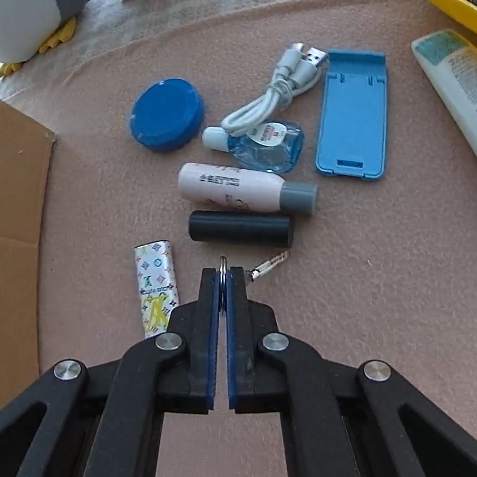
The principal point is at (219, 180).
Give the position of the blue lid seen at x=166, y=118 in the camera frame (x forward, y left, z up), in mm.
(195, 34, 46)
